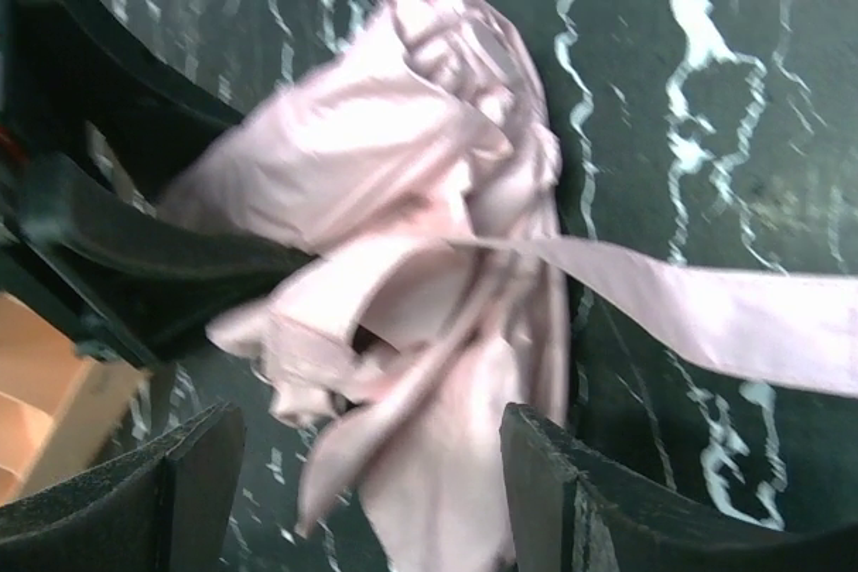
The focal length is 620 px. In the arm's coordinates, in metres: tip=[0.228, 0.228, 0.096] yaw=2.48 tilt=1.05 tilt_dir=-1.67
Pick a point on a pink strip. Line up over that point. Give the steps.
Pink strip: at (790, 332)
Spot straight below the gripper: (467, 400)
Gap right in the picture ≈ 0.074 m
Gap up in the picture ≈ 0.019 m
Picture right, in the arm's axes = (cos(yaw), sin(yaw)) = (cos(2.48), sin(2.48)) = (-0.789, 0.614)
Picture up, in the arm's axes = (-sin(yaw), cos(yaw)) = (-0.614, -0.789)
Move = gap right * picture right + gap up * picture up = 0.074 * (-0.789, 0.614) + 0.019 * (-0.614, -0.789) = (-0.070, 0.030) m
New position = tip + move = (0.228, 0.228) + (-0.070, 0.030) = (0.158, 0.258) m
Distance to move = sqrt((-0.070)^2 + 0.030^2) = 0.076 m
Lined up before the move (within 0.02 m)? 0.076 >= 0.02, so no
